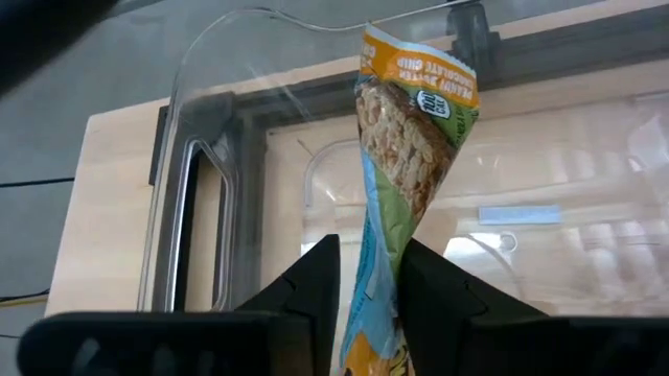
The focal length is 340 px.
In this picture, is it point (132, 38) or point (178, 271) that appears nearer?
point (178, 271)

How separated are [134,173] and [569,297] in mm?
306

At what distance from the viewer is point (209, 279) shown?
0.699 feet

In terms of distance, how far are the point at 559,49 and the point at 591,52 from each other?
0.017 meters

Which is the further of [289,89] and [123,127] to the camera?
[123,127]

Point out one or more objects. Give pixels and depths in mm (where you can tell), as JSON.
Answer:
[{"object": "wrapper", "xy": [373, 239]}, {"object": "green-tan-orange granola bar", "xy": [411, 136], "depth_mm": 83}]

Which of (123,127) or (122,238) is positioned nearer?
(122,238)

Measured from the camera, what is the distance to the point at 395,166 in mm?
83

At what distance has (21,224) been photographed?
4.459ft

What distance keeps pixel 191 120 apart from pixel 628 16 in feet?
0.880

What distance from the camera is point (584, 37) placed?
0.614ft

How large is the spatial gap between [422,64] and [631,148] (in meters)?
0.163

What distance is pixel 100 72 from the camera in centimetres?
151.1

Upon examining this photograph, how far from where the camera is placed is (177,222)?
0.721 ft

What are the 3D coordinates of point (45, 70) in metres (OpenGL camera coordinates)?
(-1.433, 0.596, -1.644)

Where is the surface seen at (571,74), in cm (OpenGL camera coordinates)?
(13.7, 6.9, -19.7)

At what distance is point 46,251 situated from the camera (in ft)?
4.175

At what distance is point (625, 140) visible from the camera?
179mm
